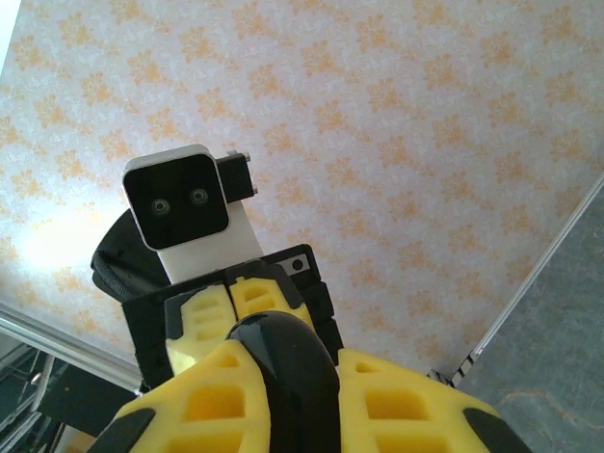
From the lens, the surface at <377, 57> is about 595 mm away.
Along the optical axis, the surface at <375, 52> is offset behind the surface at <276, 436> by 521 mm.
The surface at <33, 88> sits 638 mm from the camera.
The real-world distance between the orange-flowered wallpaper seen at <400, 141> and the surface at <33, 88> is approximately 628 mm.
Relative to the camera, the orange-flowered wallpaper seen at <400, 141> sits at a depth of 627 mm.
The distance from the camera to the surface at <34, 158> is 669 mm.
The depth of the surface at <102, 19> is 604 mm.
In this image, the depth of the surface at <563, 207> is roughly 639 mm.
